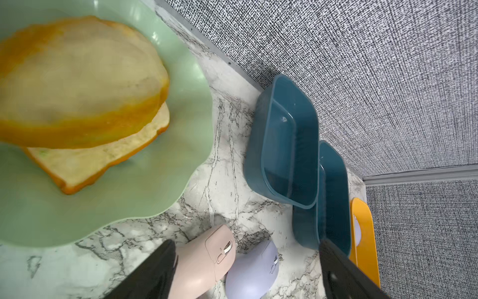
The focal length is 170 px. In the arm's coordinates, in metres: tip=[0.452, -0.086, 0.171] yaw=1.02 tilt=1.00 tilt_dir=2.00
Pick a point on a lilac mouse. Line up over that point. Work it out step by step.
Lilac mouse: at (253, 272)
Going straight down, the gripper lands at: (161, 226)
Error right in the image ≈ 0.127 m
Error up in the image ≈ -0.065 m
Image right, in the arm's axes = (cos(yaw), sin(yaw)) = (cos(1.02), sin(1.02)) = (0.523, 0.852)
Image up, in the arm's axes = (-sin(yaw), cos(yaw)) = (-0.852, 0.523)
Move = error right * image right + error up * image up = 0.127 * (0.523, 0.852) + (-0.065) * (-0.852, 0.523) = (0.122, 0.074) m
Target = tip + move = (0.452, -0.086) + (0.122, 0.074) = (0.574, -0.012) m
Distance to move = sqrt(0.122^2 + 0.074^2) = 0.143 m
Lined up to begin with (within 0.02 m)? 0.143 >= 0.02, so no
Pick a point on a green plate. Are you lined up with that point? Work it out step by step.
Green plate: at (45, 218)
Going straight down, the gripper lands at: (161, 226)
Error right in the image ≈ -0.094 m
Error up in the image ≈ 0.014 m
Image right, in the arm's axes = (cos(yaw), sin(yaw)) = (cos(1.02), sin(1.02)) = (0.523, 0.852)
Image up, in the arm's axes = (-sin(yaw), cos(yaw)) = (-0.852, 0.523)
Move = error right * image right + error up * image up = -0.094 * (0.523, 0.852) + 0.014 * (-0.852, 0.523) = (-0.061, -0.073) m
Target = tip + move = (0.452, -0.086) + (-0.061, -0.073) = (0.391, -0.159) m
Distance to move = sqrt((-0.061)^2 + (-0.073)^2) = 0.095 m
Lined up (within 0.02 m)? 0.095 >= 0.02, so no
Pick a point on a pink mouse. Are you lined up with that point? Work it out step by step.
Pink mouse: at (206, 257)
Going straight down, the gripper lands at: (161, 226)
Error right in the image ≈ 0.047 m
Error up in the image ≈ -0.032 m
Image right, in the arm's axes = (cos(yaw), sin(yaw)) = (cos(1.02), sin(1.02)) = (0.523, 0.852)
Image up, in the arm's axes = (-sin(yaw), cos(yaw)) = (-0.852, 0.523)
Move = error right * image right + error up * image up = 0.047 * (0.523, 0.852) + (-0.032) * (-0.852, 0.523) = (0.052, 0.023) m
Target = tip + move = (0.452, -0.086) + (0.052, 0.023) = (0.504, -0.063) m
Distance to move = sqrt(0.052^2 + 0.023^2) = 0.057 m
Lined up (within 0.02 m)? 0.057 >= 0.02, so no
